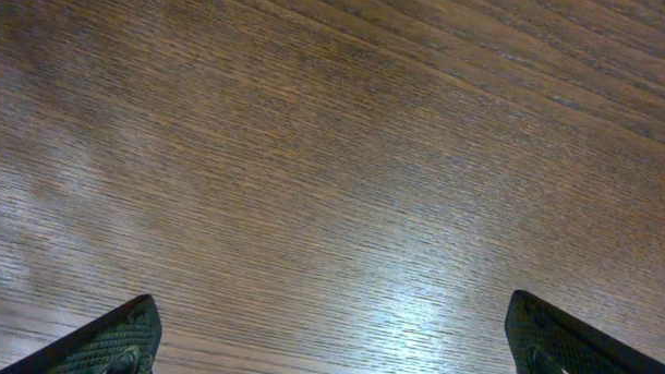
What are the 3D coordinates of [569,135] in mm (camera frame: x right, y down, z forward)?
(91, -20, 133)

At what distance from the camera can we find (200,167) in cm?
13.4

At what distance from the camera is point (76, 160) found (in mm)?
132

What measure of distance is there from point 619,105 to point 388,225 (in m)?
0.097

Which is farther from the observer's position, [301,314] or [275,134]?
[301,314]

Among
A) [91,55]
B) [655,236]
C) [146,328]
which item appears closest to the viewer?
[146,328]

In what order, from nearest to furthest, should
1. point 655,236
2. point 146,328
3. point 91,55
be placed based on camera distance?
1. point 146,328
2. point 91,55
3. point 655,236

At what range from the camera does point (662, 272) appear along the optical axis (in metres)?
0.156

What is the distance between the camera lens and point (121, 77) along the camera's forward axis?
12.2 centimetres

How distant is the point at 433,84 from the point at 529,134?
4.3 cm

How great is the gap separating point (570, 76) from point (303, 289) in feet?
0.435

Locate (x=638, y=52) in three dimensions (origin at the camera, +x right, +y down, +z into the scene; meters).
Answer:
(0.109, -0.048, 0.123)

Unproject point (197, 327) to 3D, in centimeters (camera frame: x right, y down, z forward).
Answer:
(-6.1, 6.3, 15.9)

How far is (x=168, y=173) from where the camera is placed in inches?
5.30

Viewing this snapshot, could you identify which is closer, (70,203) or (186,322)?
(70,203)

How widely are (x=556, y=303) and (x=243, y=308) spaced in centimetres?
14.2

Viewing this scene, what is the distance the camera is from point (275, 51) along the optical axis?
12.1 cm

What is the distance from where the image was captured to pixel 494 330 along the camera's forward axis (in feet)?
0.540

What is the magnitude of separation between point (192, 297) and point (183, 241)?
0.027 m

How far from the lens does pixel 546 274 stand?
0.507 feet

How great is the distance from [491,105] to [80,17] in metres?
0.144

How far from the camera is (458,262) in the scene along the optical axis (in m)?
0.151
